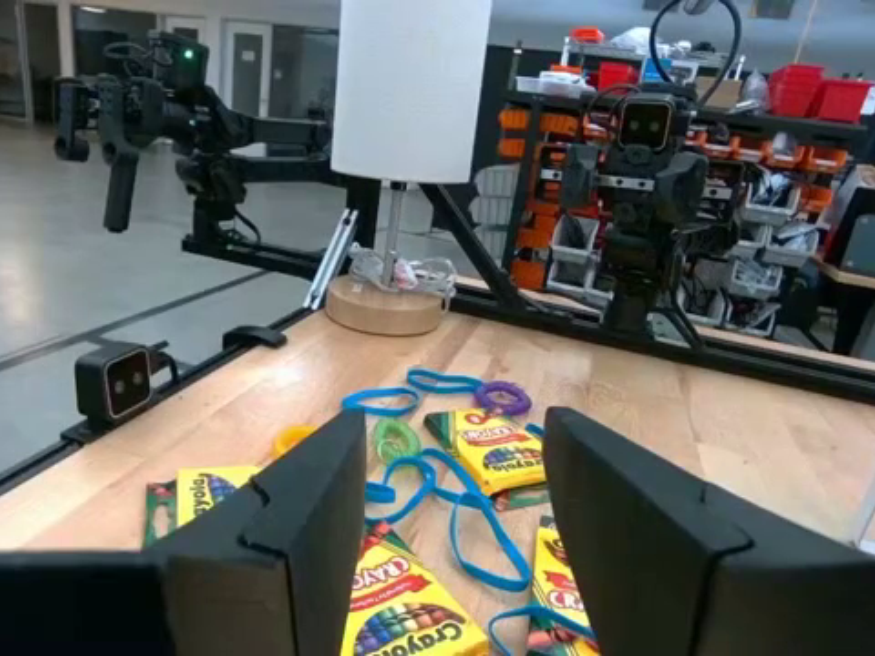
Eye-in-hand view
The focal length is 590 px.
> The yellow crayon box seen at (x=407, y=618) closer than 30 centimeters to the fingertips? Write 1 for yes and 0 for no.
1
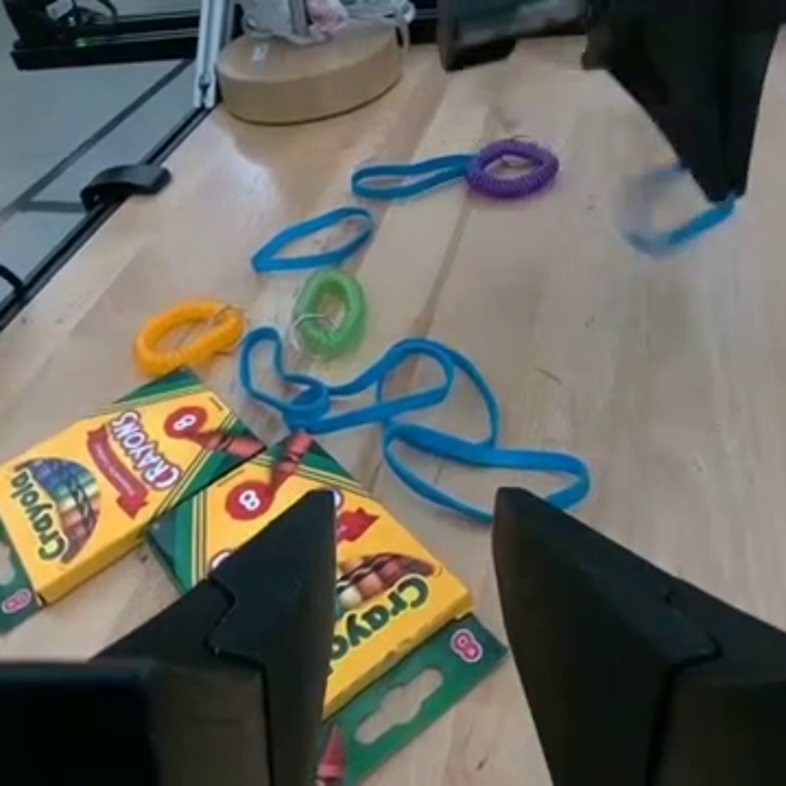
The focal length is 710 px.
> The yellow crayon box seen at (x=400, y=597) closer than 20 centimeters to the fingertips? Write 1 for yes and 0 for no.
1
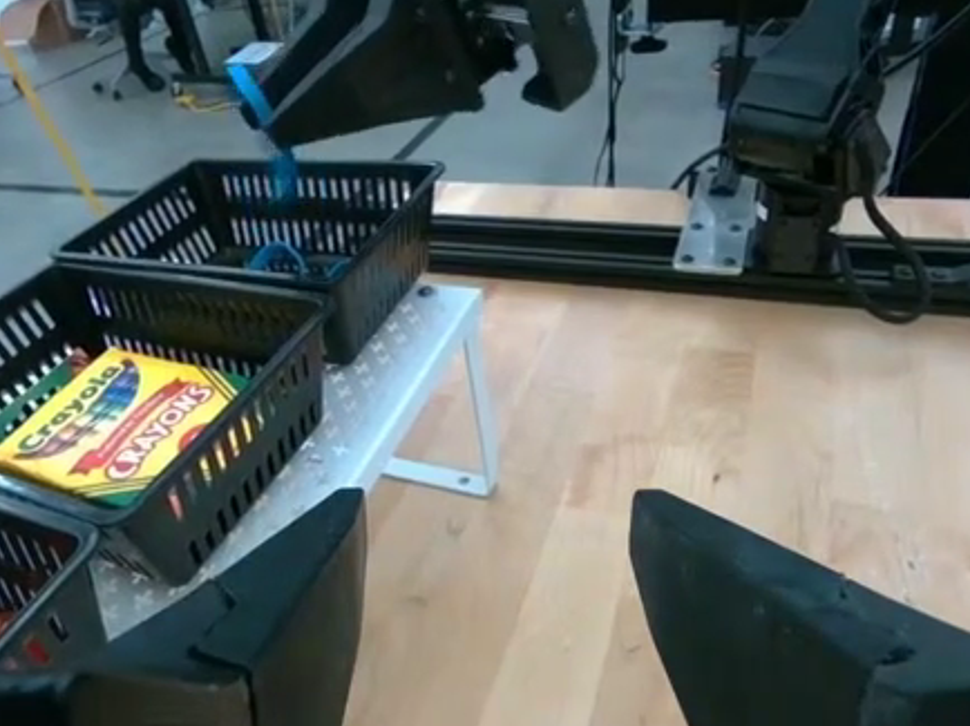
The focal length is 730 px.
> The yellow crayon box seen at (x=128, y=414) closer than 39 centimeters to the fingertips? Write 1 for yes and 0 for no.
1
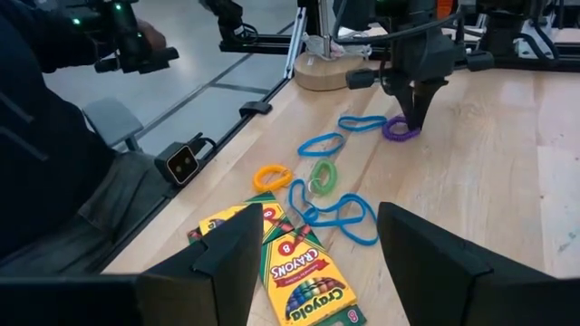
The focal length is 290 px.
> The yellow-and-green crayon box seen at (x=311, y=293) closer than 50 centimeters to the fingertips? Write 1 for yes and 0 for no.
1
